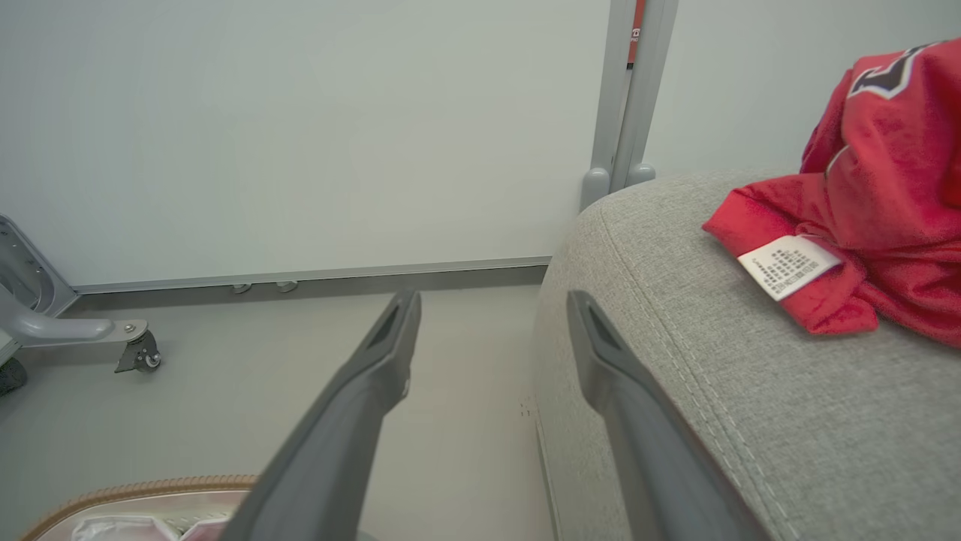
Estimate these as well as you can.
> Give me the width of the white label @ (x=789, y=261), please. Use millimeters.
Around 31mm across.
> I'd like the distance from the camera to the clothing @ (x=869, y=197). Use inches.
About 5.3in.
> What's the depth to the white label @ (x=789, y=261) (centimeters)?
About 16.2cm from the camera.
